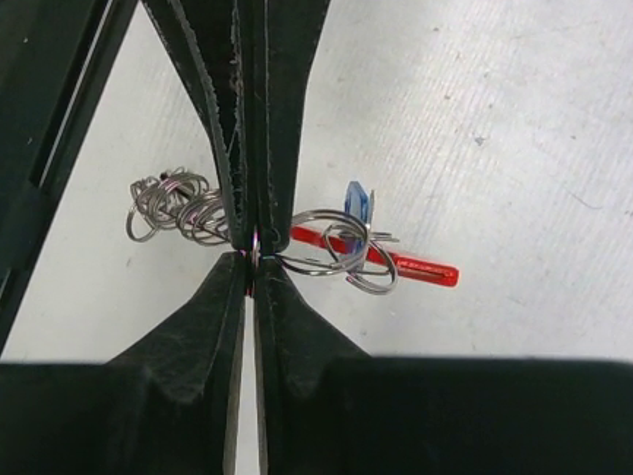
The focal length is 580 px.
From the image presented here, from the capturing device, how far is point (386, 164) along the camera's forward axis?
0.345m

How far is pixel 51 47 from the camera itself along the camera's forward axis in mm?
342

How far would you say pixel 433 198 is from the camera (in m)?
0.347

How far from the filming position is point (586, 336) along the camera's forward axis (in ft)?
1.162

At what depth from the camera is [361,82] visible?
340mm

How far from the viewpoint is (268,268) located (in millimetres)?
132

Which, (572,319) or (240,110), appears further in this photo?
(572,319)

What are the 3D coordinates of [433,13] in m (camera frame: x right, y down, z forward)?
(0.068, -0.130, 0.334)

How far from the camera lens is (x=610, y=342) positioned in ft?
1.162

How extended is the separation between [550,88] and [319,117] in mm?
133

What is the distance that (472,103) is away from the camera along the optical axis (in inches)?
13.37

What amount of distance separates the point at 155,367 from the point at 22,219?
12.96 inches

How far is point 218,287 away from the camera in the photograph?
0.117 m

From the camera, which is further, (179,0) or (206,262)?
(206,262)

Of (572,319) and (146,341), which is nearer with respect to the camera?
(146,341)

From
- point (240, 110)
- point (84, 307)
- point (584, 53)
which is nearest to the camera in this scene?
point (240, 110)

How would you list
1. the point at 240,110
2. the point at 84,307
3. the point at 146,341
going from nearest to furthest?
the point at 146,341, the point at 240,110, the point at 84,307

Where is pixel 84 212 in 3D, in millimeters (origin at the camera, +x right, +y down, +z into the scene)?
(-148, -16, 354)

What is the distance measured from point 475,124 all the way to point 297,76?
25.5 cm

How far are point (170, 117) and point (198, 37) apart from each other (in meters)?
0.258

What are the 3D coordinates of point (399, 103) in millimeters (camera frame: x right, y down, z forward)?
(49, -79, 341)

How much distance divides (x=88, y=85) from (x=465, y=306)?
269mm

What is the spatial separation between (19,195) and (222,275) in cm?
28.9
